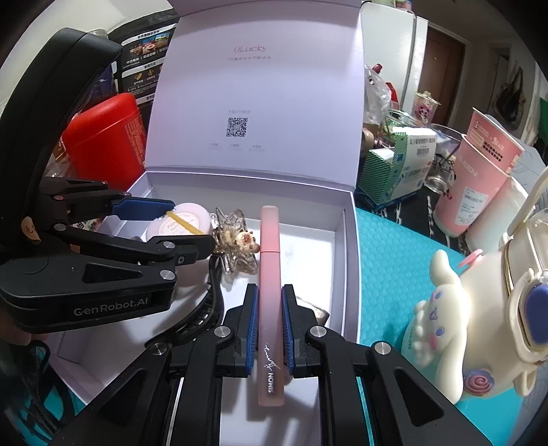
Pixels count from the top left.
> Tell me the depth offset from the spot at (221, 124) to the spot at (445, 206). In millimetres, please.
40mm
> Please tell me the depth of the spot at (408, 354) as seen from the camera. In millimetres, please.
113mm
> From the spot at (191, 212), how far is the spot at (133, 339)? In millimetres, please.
125mm
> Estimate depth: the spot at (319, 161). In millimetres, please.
168mm
